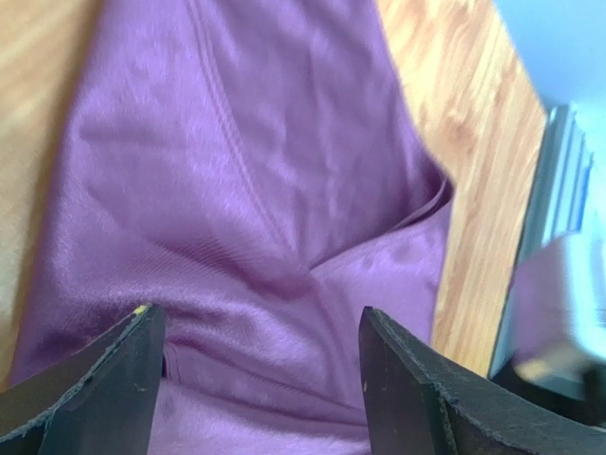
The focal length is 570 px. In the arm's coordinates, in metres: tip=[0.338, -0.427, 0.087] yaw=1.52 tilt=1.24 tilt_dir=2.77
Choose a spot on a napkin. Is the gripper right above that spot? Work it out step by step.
Napkin: pixel (261, 166)
Spot straight below the gripper: (128, 337)
Offset right in the image ~ 0.060 m
Offset up in the image ~ 0.080 m
Image right, in the arm's axes = (cos(yaw), sin(yaw)) = (cos(1.52), sin(1.52)) = (0.051, 0.999)
Image up, in the arm's axes = (-sin(yaw), cos(yaw)) = (-0.999, 0.051)
Move = offset right * image right + offset up * image up = 0.060 * (0.051, 0.999) + 0.080 * (-0.999, 0.051) = (-0.077, 0.064) m
New position = tip + move = (0.338, -0.427) + (-0.077, 0.064) = (0.261, -0.363) m
Length of the move = sqrt((-0.077)**2 + 0.064**2) = 0.100 m
Lined up (within 0.02 m)? 0.100 >= 0.02, so no
